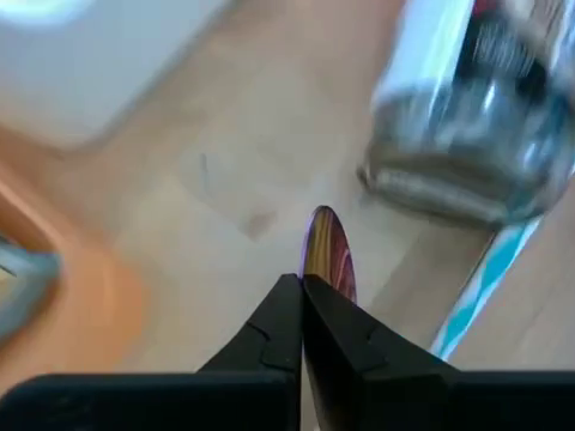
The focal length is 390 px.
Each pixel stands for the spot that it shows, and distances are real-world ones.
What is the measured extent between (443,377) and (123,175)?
151mm

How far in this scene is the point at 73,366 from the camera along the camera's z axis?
0.449ft

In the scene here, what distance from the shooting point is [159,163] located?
0.16 m

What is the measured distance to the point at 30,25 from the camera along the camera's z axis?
0.18m

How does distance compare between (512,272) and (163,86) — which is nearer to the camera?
(512,272)

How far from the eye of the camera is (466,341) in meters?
0.14

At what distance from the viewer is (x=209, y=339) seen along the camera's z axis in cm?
14.0

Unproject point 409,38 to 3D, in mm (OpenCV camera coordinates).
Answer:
(36, -53, 120)

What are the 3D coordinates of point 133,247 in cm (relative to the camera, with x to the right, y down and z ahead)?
(-6.1, 1.3, 15.0)

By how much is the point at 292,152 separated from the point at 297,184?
14mm

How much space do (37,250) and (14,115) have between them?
0.07 meters

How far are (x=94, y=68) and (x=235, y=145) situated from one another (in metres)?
0.08

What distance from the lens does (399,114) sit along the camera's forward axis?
0.11 metres

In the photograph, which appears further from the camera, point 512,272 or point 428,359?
point 512,272

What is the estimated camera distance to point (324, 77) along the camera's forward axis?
16.9 cm

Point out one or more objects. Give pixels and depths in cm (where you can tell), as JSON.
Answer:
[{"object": "small purple-wrapped candy", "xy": [326, 249]}, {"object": "spice jar", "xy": [484, 108], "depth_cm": 9.8}]

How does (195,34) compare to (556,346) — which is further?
(195,34)

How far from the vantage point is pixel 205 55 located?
6.84 inches
